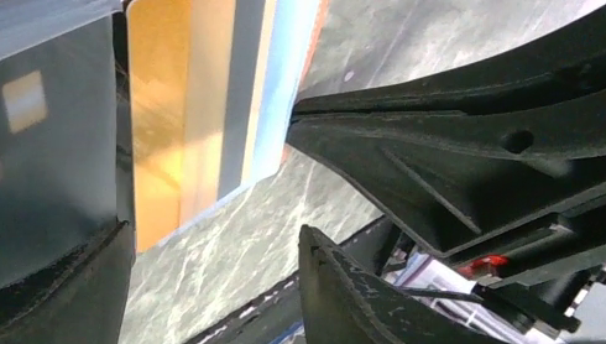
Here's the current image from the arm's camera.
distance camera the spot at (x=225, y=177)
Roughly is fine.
~18 cm
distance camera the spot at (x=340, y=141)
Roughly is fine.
~20 cm
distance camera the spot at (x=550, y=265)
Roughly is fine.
~20 cm
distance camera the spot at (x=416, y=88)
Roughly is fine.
~20 cm
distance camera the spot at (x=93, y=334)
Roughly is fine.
~10 cm
